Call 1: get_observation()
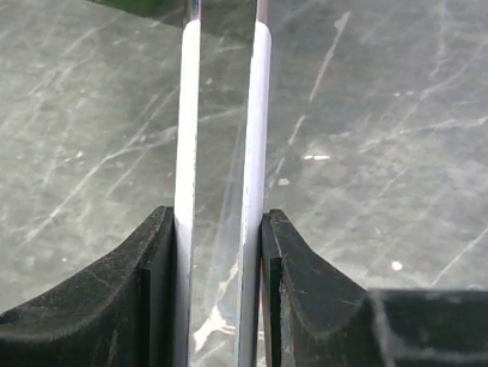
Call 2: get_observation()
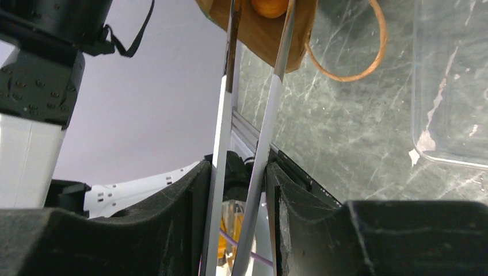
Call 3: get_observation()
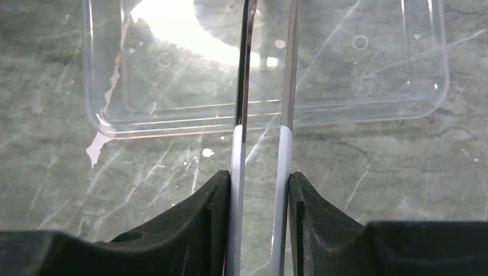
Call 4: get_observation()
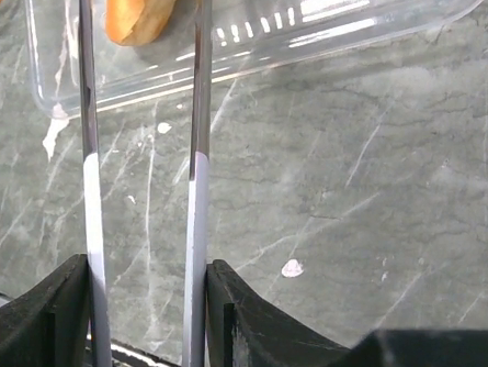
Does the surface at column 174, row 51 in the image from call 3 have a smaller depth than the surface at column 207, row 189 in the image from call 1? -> yes
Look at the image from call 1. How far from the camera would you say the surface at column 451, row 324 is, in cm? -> 3.4
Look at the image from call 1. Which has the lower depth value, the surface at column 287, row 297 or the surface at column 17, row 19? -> surface at column 287, row 297
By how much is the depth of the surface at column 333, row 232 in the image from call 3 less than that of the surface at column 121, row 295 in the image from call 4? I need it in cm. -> 20.9
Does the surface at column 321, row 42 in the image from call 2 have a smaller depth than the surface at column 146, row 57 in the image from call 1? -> yes
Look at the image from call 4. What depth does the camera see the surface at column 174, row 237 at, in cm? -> 27.1
